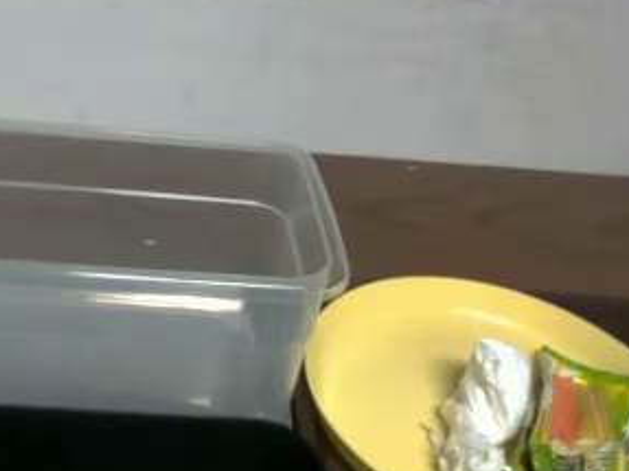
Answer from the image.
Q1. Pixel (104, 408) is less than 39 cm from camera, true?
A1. Yes.

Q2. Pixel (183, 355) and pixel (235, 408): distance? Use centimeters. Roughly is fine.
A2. 4

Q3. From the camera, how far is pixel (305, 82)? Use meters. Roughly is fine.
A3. 0.59

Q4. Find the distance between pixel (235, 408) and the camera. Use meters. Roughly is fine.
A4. 0.29

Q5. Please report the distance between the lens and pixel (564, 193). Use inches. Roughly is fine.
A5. 25

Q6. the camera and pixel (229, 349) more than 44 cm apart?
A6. No.

